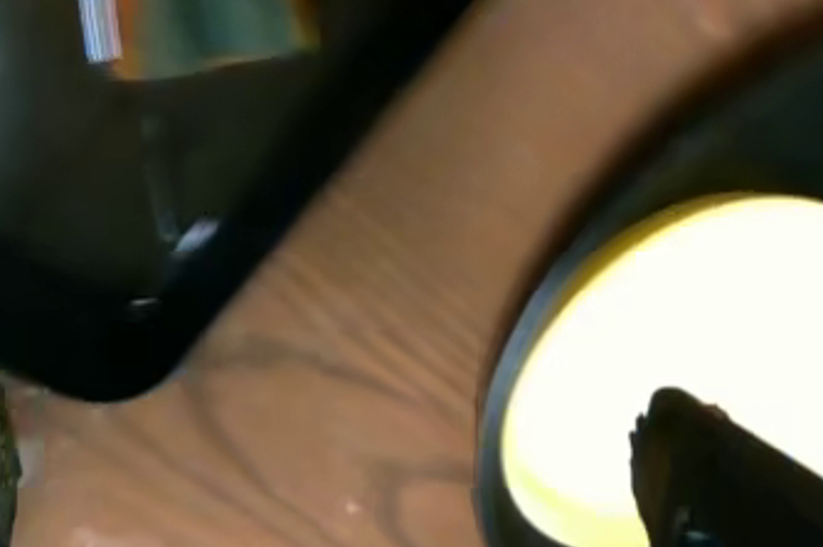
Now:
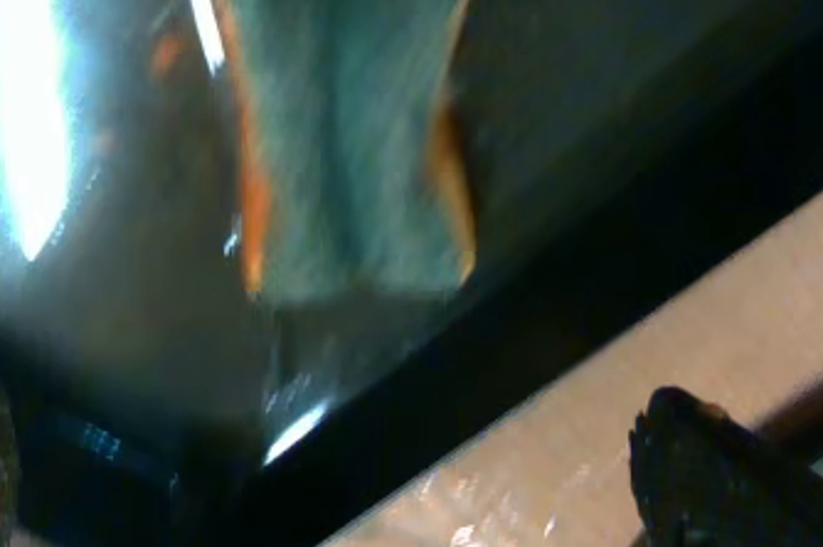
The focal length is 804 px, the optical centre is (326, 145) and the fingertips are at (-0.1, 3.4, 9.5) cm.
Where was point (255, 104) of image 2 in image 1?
out of view
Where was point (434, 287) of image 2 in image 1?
[280, 47]
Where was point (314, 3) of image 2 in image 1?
out of view
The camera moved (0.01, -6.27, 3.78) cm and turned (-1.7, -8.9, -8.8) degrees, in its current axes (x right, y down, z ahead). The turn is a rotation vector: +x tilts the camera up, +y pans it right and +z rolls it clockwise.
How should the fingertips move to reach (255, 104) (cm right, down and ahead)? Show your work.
Same point in image 1: out of view, so can't triangulate
Estimated depth ~ 16.2 cm
Right of the camera = (x - centre x) * depth / focal length = (255 - 326) * 16.2 / 804 = -1.4 cm
Down from the camera = (y - centre y) * depth / focal length = (104 - 145) * 16.2 / 804 = -0.8 cm
From the fingertips = (right, down, depth) - fingertips = (-1.4, -0.8, 16.2) - (-0.1, 3.4, 9.5) = (-1.3, -4.2, 6.7) cm
Would the fingertips close on that exact spot? no
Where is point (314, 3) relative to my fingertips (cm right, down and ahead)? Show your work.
Same point in image 1: out of view, so can't triangulate
Estimated depth ~ 15.0 cm
Right of the camera = (x - centre x) * depth / focal length = (314 - 326) * 15.0 / 804 = -0.2 cm
Down from the camera = (y - centre y) * depth / focal length = (3 - 145) * 15.0 / 804 = -2.6 cm
From the fingertips = (right, down, depth) - fingertips = (-0.2, -2.6, 15.0) - (-0.1, 3.4, 9.5) = (-0.1, -6.0, 5.5) cm
Would the fingertips close on that exact spot? no
